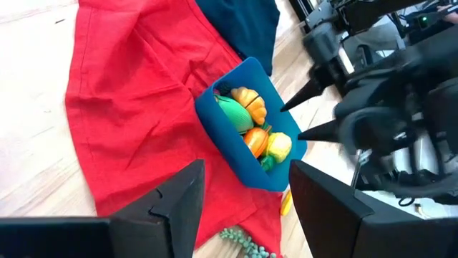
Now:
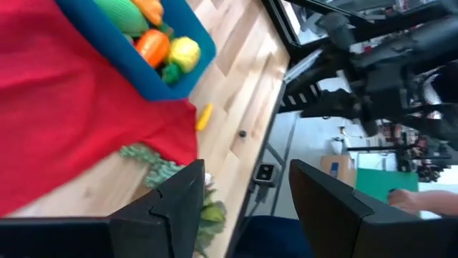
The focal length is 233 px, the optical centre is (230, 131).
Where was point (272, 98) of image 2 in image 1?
[347, 181]
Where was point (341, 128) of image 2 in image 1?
[416, 206]
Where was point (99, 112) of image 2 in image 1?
[211, 197]
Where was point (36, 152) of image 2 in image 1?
hidden
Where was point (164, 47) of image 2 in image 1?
[264, 142]
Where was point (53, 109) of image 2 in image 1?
hidden
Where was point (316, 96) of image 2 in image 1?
[392, 176]
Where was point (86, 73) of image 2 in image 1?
[206, 164]
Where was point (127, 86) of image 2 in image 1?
[231, 174]
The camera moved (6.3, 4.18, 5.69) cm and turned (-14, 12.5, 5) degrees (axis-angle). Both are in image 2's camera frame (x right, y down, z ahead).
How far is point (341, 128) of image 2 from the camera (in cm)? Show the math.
In image 1: (416, 206)
Lens distortion: small
With the camera's turn undone = (416, 206) rotated by (14, -12.5, -5) degrees = (342, 129)
Disparity in x = 342 − 341 = 1 px, too small to triangulate
Estimated depth ≈ 446.9 cm
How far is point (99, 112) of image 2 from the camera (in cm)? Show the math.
In image 1: (211, 197)
Lens distortion: small
With the camera's turn undone = (211, 197) rotated by (14, -12.5, -5) degrees = (163, 143)
Disparity in x = 163 − 99 = 64 px
Pixels from centre = 163 − 230 = -67 px
Depth = (focal length × move right − pixels from centre × move ahead) ÷ disparity = (233 × 6.3 − (-67) × 5.69) ÷ 64 = (1467.9 − (-381.23)) ÷ 64 = 1849.13 ÷ 64 = 28.9 cm
